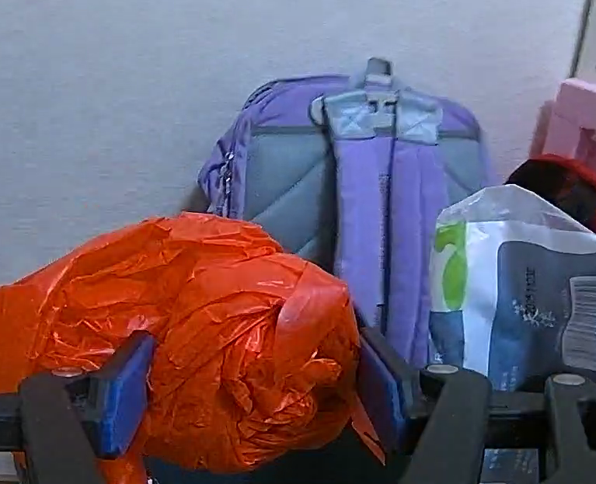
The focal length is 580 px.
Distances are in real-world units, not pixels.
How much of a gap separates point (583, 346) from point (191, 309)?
0.13 meters

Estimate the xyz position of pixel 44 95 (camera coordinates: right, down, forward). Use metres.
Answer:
(-0.270, -0.156, 0.568)

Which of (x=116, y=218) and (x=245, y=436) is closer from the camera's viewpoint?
(x=245, y=436)

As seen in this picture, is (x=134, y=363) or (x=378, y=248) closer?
(x=134, y=363)

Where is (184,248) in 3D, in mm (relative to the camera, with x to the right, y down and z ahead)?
(-31, 2, 160)

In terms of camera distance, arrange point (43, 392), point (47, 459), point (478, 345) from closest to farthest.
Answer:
point (47, 459), point (43, 392), point (478, 345)

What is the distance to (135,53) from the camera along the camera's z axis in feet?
1.89

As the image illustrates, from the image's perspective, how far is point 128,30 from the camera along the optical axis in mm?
563

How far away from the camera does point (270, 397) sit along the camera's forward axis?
13.7 cm

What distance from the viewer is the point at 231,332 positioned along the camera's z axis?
0.14m

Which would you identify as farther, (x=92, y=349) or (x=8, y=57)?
(x=8, y=57)

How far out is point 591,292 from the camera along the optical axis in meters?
0.17

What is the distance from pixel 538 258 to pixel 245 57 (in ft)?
1.63

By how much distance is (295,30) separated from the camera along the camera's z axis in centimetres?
61.6

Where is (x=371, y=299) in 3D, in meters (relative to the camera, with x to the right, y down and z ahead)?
(0.072, 0.057, 0.572)

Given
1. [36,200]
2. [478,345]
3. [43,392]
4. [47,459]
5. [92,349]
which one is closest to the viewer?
[47,459]

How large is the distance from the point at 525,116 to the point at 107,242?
2.394 feet

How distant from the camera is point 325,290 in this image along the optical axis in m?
0.15

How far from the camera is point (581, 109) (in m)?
0.69

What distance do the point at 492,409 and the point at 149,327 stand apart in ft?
0.29

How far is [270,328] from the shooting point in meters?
0.14

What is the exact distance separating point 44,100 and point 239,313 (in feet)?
1.74

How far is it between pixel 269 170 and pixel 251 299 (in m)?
0.43
